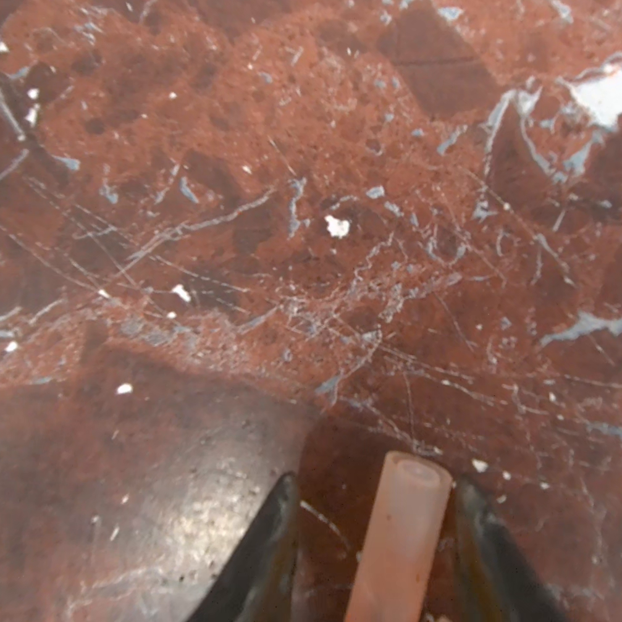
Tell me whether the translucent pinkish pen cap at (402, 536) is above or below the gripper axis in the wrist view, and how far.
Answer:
down 0.006 metres
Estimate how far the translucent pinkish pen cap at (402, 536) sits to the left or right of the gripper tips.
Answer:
right 0.008 metres
